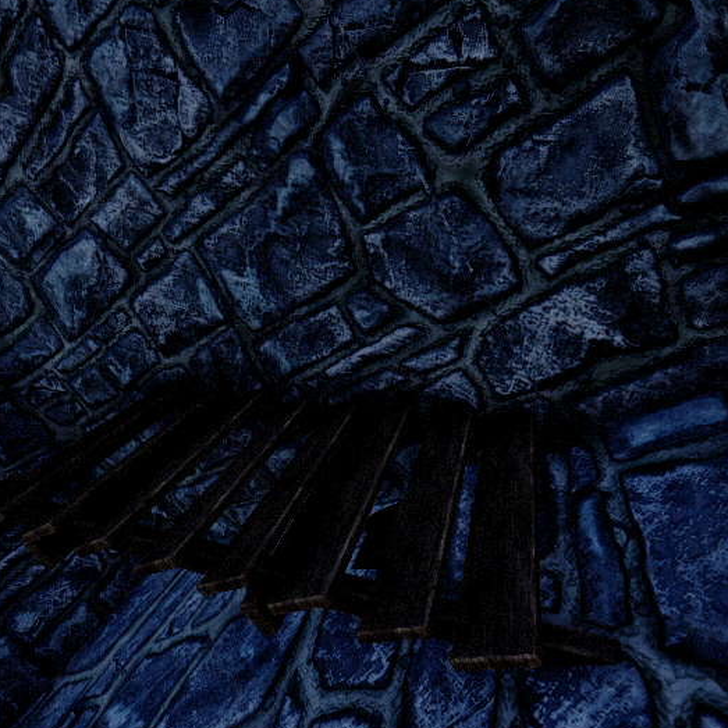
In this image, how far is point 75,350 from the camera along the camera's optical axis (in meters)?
4.16

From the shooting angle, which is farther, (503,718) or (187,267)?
(187,267)

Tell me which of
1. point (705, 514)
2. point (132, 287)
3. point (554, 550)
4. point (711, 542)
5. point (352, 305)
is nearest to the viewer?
point (711, 542)

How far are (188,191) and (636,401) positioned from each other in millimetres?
3251

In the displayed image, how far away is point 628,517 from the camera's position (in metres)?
2.16

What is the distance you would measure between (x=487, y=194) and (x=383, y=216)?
2.03 ft

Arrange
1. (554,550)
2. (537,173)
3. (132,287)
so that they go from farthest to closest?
(132,287), (537,173), (554,550)

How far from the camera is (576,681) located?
5.35 feet

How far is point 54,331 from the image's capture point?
13.6ft

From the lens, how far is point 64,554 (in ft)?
8.19

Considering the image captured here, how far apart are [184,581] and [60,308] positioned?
9.33ft

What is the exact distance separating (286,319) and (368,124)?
1.39 meters

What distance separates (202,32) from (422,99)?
4.55ft

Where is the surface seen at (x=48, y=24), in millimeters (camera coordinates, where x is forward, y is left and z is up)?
(2944, 2069, 2218)

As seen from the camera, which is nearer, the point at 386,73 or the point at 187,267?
the point at 386,73

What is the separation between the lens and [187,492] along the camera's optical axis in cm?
453

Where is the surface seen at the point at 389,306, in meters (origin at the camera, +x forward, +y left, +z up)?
(3.01, -0.17, 0.38)

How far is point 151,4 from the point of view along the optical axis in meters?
2.70

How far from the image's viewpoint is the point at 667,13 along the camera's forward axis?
1.86 metres

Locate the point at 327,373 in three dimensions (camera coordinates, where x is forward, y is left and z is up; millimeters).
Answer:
(3388, 277, -78)

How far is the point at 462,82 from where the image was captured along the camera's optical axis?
7.82ft

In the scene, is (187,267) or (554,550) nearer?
(554,550)

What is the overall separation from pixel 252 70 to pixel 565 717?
3.46 m
